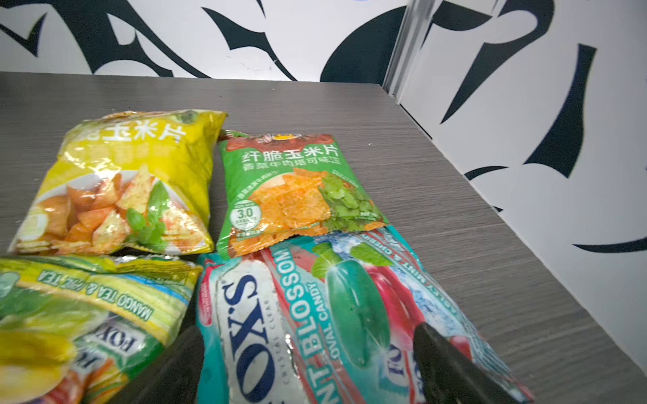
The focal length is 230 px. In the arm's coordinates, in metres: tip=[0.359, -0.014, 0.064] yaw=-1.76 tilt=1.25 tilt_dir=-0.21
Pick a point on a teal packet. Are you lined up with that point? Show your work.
Teal packet: at (304, 300)
Going straight down, the gripper lands at: (304, 349)
Error right in the picture ≈ 0.000 m
Error up in the picture ≈ 0.021 m
Picture right, in the arm's axes = (cos(yaw), sin(yaw)) = (cos(-1.76), sin(-1.76)) = (-0.188, -0.982)
Picture up, in the arm's axes = (-sin(yaw), cos(yaw)) = (0.982, -0.188)
Move = error right · picture right + error up · picture up = 0.000 · (-0.188, -0.982) + 0.021 · (0.982, -0.188) = (0.021, -0.004) m
Goal = tip + move = (0.359, -0.014) + (0.021, -0.004) = (0.380, -0.018) m
Length of the move = √(0.021² + (-0.004)²) = 0.021 m
Lined up (within 0.02 m)? 0.021 ≥ 0.02, so no
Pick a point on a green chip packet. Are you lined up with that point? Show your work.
Green chip packet: at (290, 185)
Going straight down, the gripper lands at: (304, 349)
Error right in the picture ≈ -0.012 m
Error up in the picture ≈ 0.100 m
Picture right, in the arm's axes = (cos(yaw), sin(yaw)) = (cos(-1.76), sin(-1.76)) = (-0.188, -0.982)
Picture up, in the arm's axes = (-sin(yaw), cos(yaw)) = (0.982, -0.188)
Move = error right · picture right + error up · picture up = -0.012 · (-0.188, -0.982) + 0.100 · (0.982, -0.188) = (0.100, -0.007) m
Goal = tip + move = (0.359, -0.014) + (0.100, -0.007) = (0.459, -0.021) m
Length of the move = √(0.100² + (-0.007)²) = 0.100 m
Lined up (within 0.02 m)? 0.100 ≥ 0.02, so no
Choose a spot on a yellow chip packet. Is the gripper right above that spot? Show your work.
Yellow chip packet: at (133, 182)
Going straight down, the gripper lands at: (304, 349)
Error right in the picture ≈ -0.120 m
Error up in the picture ≈ 0.092 m
Picture right, in the arm's axes = (cos(yaw), sin(yaw)) = (cos(-1.76), sin(-1.76)) = (-0.188, -0.982)
Picture up, in the arm's axes = (-sin(yaw), cos(yaw)) = (0.982, -0.188)
Move = error right · picture right + error up · picture up = -0.120 · (-0.188, -0.982) + 0.092 · (0.982, -0.188) = (0.113, 0.101) m
Goal = tip + move = (0.359, -0.014) + (0.113, 0.101) = (0.472, 0.087) m
Length of the move = √(0.113² + 0.101²) = 0.152 m
Lined up (within 0.02 m)? 0.152 ≥ 0.02, so no
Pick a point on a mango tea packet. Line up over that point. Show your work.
Mango tea packet: at (104, 304)
Going straight down, the gripper lands at: (304, 349)
Error right in the picture ≈ -0.106 m
Error up in the picture ≈ 0.019 m
Picture right, in the arm's axes = (cos(yaw), sin(yaw)) = (cos(-1.76), sin(-1.76)) = (-0.188, -0.982)
Picture up, in the arm's axes = (-sin(yaw), cos(yaw)) = (0.982, -0.188)
Move = error right · picture right + error up · picture up = -0.106 · (-0.188, -0.982) + 0.019 · (0.982, -0.188) = (0.039, 0.101) m
Goal = tip + move = (0.359, -0.014) + (0.039, 0.101) = (0.398, 0.087) m
Length of the move = √(0.039² + 0.101²) = 0.108 m
Lined up before the move (within 0.02 m)? 0.108 ≥ 0.02, so no
